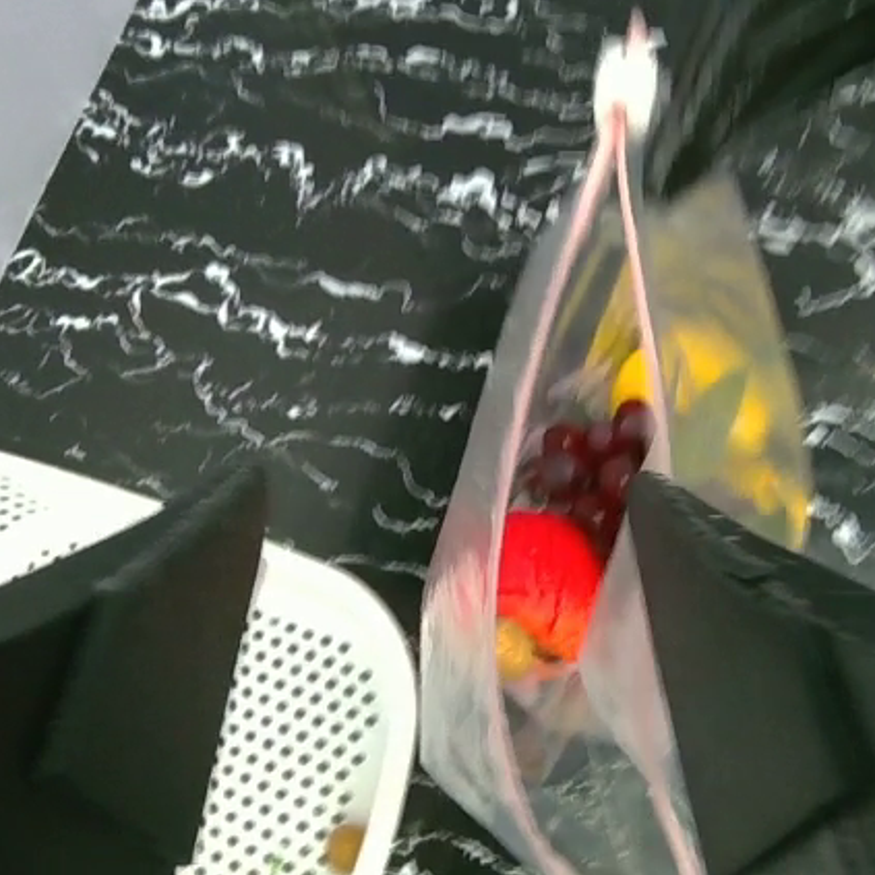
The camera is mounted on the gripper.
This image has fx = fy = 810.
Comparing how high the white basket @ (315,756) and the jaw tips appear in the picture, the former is lower.
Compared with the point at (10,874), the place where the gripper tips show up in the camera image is higher.
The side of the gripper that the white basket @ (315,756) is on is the left.
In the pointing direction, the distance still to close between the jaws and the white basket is 53 millimeters.
